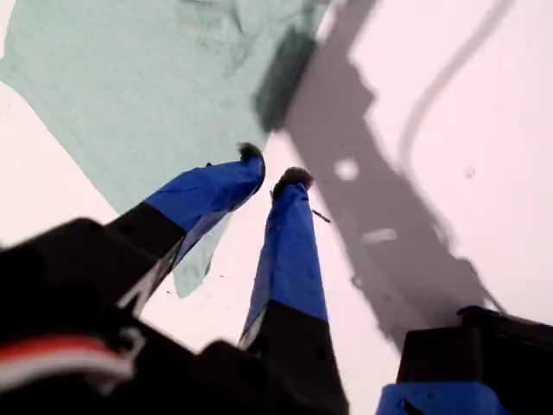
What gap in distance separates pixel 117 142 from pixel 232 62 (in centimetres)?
12.8

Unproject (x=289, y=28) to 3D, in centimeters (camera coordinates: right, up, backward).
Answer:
(0.9, 10.3, -24.5)

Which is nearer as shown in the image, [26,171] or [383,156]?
[383,156]

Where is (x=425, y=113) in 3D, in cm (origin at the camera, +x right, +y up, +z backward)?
(8.3, 5.2, -23.4)

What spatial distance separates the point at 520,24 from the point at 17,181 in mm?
435

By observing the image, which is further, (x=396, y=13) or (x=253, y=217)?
(x=253, y=217)

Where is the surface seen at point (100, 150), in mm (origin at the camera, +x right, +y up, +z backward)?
(-144, 47, -354)

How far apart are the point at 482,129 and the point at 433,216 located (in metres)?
0.06

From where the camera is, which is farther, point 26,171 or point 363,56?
point 26,171

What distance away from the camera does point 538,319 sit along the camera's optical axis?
0.813ft

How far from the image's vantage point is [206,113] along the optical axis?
0.29 meters

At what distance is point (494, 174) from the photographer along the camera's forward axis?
231 millimetres

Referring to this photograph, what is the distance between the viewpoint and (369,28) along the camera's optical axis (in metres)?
0.23

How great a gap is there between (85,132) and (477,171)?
29.6 centimetres

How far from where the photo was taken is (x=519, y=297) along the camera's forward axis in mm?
249

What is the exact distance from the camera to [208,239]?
339 mm

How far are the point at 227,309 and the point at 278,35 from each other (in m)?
0.22

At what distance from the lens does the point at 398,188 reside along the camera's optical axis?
10.08 inches

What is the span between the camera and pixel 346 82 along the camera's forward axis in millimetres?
246

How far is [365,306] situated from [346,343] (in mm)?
39

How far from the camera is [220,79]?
0.28 meters
